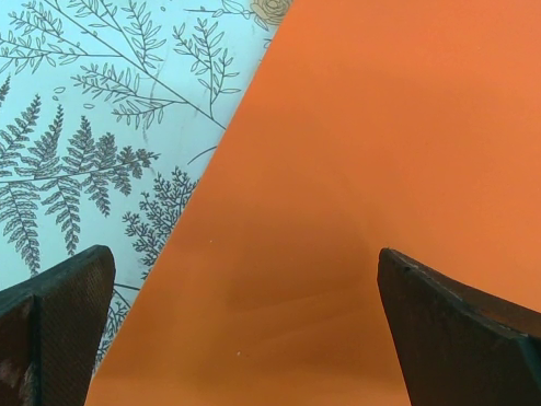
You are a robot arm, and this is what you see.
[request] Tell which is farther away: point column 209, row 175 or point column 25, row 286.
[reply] point column 209, row 175
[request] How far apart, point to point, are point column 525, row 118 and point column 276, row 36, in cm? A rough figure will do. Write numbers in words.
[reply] eleven centimetres
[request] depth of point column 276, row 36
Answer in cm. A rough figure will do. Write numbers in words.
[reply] twenty centimetres
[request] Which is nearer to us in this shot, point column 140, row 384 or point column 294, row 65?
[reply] point column 140, row 384
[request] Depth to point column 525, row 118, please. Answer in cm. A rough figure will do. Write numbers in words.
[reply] nineteen centimetres
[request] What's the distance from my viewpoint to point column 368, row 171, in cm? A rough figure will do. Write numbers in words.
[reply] eighteen centimetres
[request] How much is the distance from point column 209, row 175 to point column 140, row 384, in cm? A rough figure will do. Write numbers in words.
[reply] nine centimetres
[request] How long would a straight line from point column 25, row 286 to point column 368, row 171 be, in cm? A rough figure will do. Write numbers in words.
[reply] thirteen centimetres
